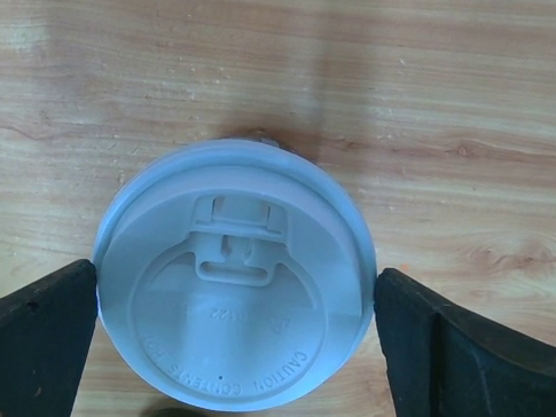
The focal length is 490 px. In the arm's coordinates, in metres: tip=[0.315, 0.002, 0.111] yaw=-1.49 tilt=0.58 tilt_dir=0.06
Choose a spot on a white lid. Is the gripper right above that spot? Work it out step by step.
White lid: at (233, 257)
Going straight down, the gripper lands at: (234, 273)
Gap right in the picture ≈ 0.001 m
Gap up in the picture ≈ 0.008 m
Picture right, in the arm's axes = (cos(yaw), sin(yaw)) = (cos(-1.49), sin(-1.49)) = (0.081, -0.997)
Picture up, in the arm's axes = (-sin(yaw), cos(yaw)) = (0.997, 0.081)
Move = gap right × picture right + gap up × picture up = 0.001 × (0.081, -0.997) + 0.008 × (0.997, 0.081) = (0.008, 0.000) m
Goal = tip + move = (0.315, 0.002) + (0.008, 0.000) = (0.323, 0.002) m
Distance to move = √(0.008² + 0.000²) = 0.008 m
Lined up (within 0.02 m)? 0.008 < 0.02, so yes
